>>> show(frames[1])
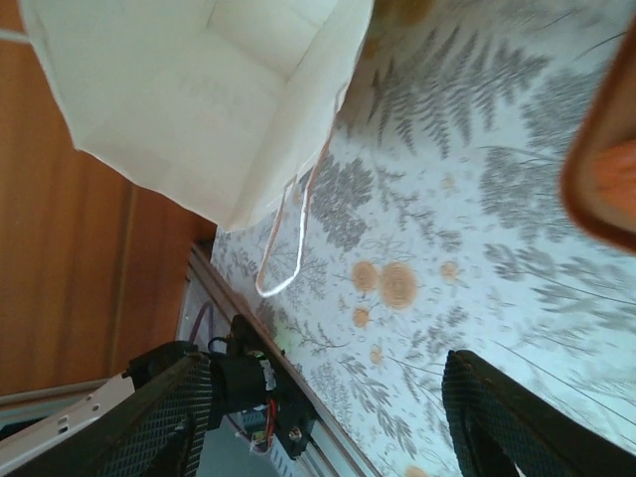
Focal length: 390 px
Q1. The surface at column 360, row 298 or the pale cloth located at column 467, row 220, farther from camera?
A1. surface at column 360, row 298

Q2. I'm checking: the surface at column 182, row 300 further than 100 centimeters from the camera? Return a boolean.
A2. False

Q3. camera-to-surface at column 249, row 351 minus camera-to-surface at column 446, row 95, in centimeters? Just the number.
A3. 20.5

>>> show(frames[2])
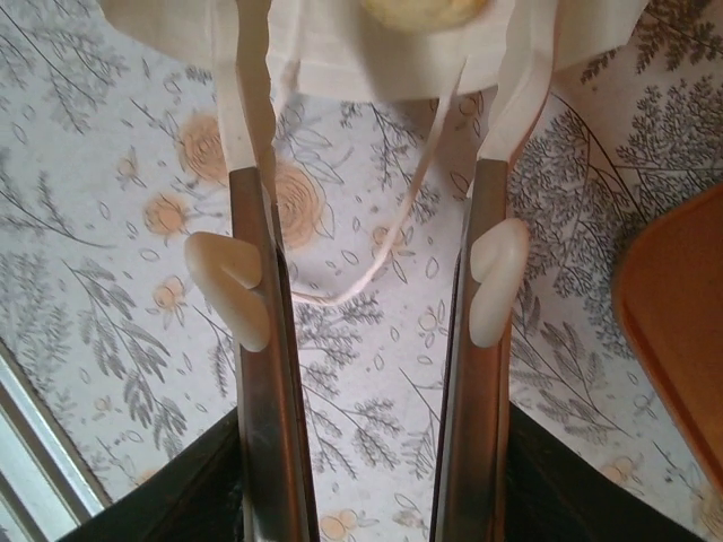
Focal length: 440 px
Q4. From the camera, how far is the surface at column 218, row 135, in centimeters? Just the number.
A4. 19.9

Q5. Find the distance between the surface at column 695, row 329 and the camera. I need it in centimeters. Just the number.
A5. 18.0

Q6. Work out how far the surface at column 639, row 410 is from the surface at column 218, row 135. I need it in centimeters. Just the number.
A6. 22.3

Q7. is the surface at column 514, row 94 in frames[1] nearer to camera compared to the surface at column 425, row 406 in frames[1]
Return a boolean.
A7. True

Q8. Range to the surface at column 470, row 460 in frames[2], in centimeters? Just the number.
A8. 6.9

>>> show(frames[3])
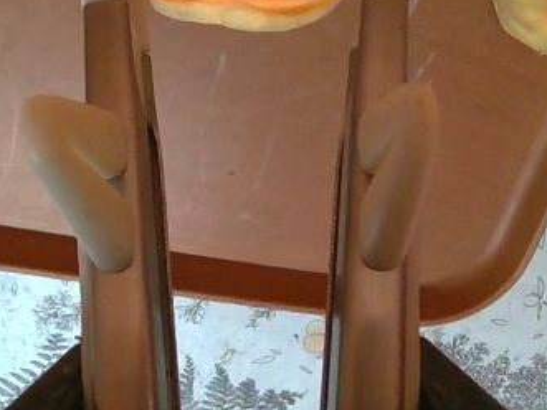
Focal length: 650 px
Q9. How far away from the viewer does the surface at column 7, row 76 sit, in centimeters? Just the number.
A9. 18.9

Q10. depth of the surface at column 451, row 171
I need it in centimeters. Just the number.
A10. 22.2

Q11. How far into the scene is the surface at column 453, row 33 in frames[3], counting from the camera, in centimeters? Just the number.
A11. 19.7

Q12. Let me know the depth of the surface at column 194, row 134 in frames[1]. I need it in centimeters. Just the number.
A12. 29.0

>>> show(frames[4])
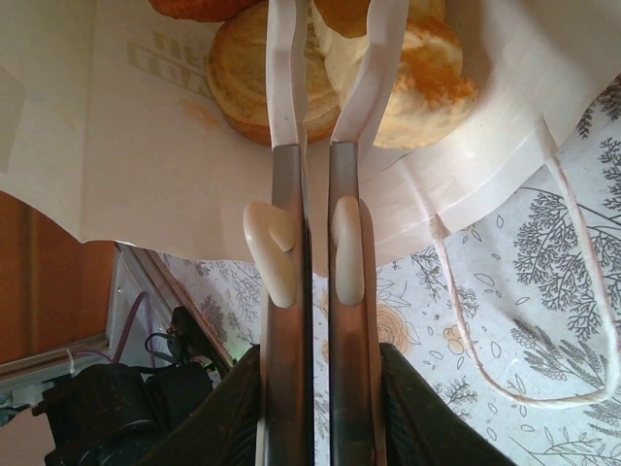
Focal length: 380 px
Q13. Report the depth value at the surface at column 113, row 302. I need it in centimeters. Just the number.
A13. 65.2

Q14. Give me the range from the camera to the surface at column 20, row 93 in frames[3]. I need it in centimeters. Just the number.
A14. 19.2

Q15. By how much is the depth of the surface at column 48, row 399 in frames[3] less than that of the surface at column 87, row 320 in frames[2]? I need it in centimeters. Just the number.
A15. 14.3

